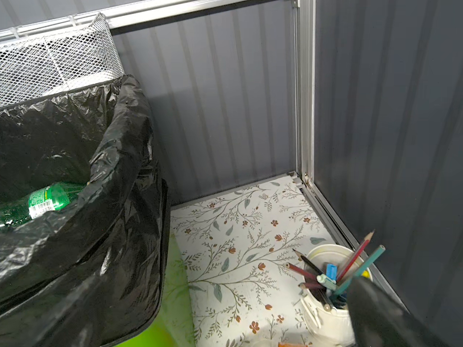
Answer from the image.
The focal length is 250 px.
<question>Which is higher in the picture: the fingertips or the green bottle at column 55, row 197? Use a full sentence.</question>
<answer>In the picture, the green bottle at column 55, row 197 appears higher than the fingertips.</answer>
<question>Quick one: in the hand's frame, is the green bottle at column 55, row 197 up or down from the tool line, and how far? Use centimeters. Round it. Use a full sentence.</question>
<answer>For the arm to point straight at the green bottle at column 55, row 197, its up/down shift in the tool frame is 14 centimeters down.</answer>
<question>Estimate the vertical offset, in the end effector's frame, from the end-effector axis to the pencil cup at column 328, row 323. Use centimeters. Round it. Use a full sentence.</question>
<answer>The TCP, moving up or down in the gripper's own frame to center on the pencil cup at column 328, row 323, needs to go 27 centimeters down.</answer>
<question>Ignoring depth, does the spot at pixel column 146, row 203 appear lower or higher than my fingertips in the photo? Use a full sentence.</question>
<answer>In the photo, the spot at pixel column 146, row 203 appears higher than the fingertips.</answer>
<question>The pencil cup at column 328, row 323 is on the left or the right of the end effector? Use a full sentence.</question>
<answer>To reach the pencil cup at column 328, row 323, the hand has to go right.</answer>
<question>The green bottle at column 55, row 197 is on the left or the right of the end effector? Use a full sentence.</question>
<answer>To reach the green bottle at column 55, row 197, the hand has to go left.</answer>
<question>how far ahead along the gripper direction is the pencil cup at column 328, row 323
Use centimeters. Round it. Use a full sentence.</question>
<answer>Only counting the approach direction, the pencil cup at column 328, row 323 is forward of the fingertip plane by 14 centimeters.</answer>
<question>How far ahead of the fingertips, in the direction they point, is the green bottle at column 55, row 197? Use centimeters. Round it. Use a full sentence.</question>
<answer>For the fingertips to be even with the green bottle at column 55, row 197, the arm must advance 24 centimeters.</answer>
